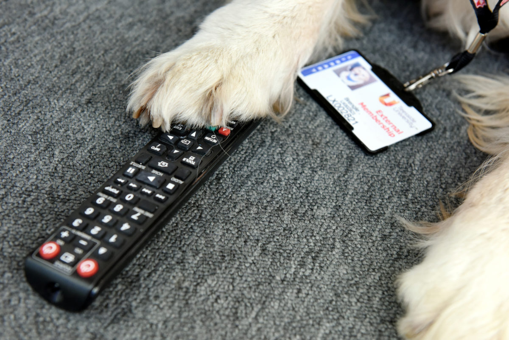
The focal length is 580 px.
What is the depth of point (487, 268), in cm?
27.8
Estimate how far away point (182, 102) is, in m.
0.325
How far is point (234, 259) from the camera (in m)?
0.294
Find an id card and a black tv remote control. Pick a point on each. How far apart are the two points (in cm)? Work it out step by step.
Id card: at (364, 100), depth ~ 36.2 cm
Black tv remote control: at (127, 212), depth ~ 28.8 cm
Offset across the image ~ 14.7 cm
Depth offset = 36.2 - 28.8 = 7.4 cm
Straight-line distance = sqrt(offset across the image**2 + depth offset**2) = sqrt(14.7**2 + 7.4**2) = 16.5 cm
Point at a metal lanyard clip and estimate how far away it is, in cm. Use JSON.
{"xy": [427, 78], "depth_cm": 37.8}
